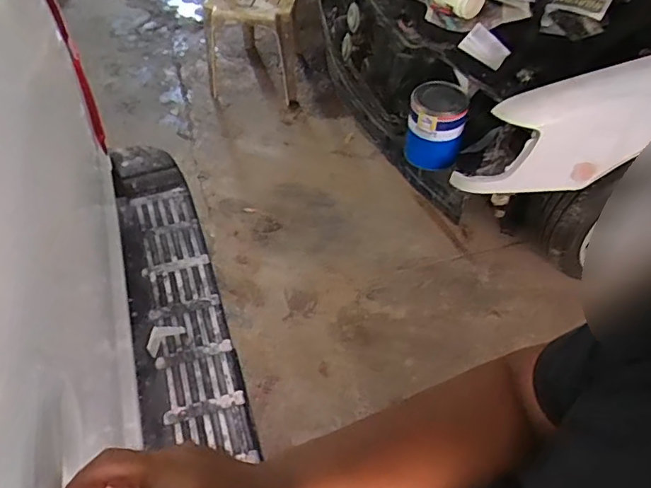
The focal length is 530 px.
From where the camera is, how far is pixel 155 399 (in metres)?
0.792

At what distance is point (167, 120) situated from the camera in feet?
8.768

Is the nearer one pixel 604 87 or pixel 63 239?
pixel 63 239

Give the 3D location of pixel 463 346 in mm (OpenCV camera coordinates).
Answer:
(469, 349, 1785)

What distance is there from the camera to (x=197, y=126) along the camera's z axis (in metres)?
2.547

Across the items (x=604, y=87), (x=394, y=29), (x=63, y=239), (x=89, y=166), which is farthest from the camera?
(x=394, y=29)

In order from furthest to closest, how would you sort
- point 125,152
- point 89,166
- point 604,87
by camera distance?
point 604,87, point 125,152, point 89,166

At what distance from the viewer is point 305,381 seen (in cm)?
169.2

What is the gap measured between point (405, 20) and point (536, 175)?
0.687m

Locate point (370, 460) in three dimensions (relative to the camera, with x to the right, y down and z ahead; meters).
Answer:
(0.035, 0.167, 0.407)

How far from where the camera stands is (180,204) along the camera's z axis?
1056 mm

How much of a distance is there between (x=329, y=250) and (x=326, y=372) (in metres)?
0.509

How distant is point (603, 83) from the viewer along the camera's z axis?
1.401 meters

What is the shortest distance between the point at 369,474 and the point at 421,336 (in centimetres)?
142.9

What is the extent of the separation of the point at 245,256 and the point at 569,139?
1181mm

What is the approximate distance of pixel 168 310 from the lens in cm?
89.7

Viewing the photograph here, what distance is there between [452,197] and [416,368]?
57.0cm

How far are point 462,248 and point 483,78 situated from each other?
2.364ft

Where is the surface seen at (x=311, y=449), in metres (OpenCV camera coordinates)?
(-0.011, 0.160, 0.409)

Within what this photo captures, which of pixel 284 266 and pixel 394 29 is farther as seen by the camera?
pixel 284 266

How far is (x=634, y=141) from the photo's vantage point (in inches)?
57.53

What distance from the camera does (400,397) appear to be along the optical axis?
168.7 cm

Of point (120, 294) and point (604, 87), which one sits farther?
point (604, 87)
